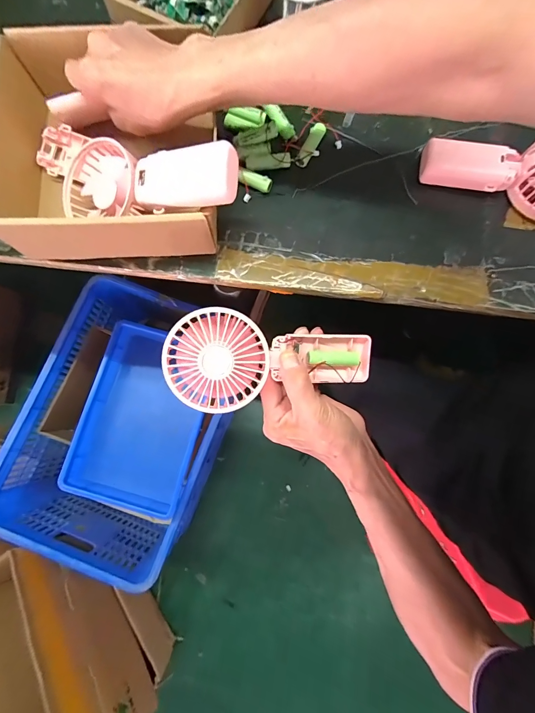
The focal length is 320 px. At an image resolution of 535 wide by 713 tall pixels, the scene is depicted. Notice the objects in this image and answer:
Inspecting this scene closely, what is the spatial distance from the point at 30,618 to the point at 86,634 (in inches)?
4.69

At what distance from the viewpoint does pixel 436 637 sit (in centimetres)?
28.5

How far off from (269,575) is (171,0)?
115.7 centimetres

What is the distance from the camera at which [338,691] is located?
38.03 inches

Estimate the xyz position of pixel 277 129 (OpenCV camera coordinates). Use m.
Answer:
(0.010, -0.251, 0.358)

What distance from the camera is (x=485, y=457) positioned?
42.0cm

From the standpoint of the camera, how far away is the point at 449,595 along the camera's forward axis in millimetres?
284

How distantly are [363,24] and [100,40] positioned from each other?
215 mm

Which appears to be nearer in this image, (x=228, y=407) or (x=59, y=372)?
(x=228, y=407)

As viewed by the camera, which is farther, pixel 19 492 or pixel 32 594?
pixel 19 492

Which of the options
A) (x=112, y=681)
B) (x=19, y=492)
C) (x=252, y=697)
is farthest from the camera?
(x=252, y=697)

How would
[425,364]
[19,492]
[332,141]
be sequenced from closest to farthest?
[332,141] → [425,364] → [19,492]

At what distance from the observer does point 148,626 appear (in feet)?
2.588

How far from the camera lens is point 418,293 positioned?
0.349 m

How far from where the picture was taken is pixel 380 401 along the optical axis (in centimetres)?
48.3

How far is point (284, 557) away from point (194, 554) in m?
0.254

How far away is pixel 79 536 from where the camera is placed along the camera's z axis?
73.0 cm

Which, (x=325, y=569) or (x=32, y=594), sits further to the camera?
(x=325, y=569)

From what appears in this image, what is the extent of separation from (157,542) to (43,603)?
24.6 cm

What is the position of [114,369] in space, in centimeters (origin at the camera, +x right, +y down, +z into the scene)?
(-34.2, 2.8, 72.1)

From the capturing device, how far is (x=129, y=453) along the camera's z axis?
0.700 metres

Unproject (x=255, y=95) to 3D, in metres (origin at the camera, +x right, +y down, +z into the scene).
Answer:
(-0.010, -0.216, 0.268)

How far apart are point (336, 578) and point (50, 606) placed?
694mm
